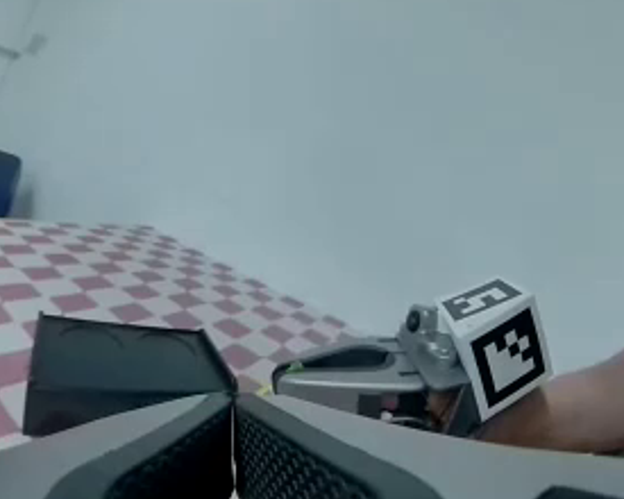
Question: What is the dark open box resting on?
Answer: a checkered cloth

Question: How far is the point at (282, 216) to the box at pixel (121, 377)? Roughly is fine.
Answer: A straight line from the point at (282, 216) to the box at pixel (121, 377) would be 82 cm long.

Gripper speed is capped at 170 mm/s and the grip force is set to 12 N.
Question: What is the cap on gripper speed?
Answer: The gripper speed is capped at 170 mm/s.

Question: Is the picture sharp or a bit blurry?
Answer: a bit blurry

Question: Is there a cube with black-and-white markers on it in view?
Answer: yes, on the right

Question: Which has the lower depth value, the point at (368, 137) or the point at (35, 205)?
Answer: Between the point at (368, 137) and the point at (35, 205), the one more in the foreground is the point at (368, 137).

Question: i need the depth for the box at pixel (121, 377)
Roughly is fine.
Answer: The z-distance from the camera to the box at pixel (121, 377) is 34 cm.

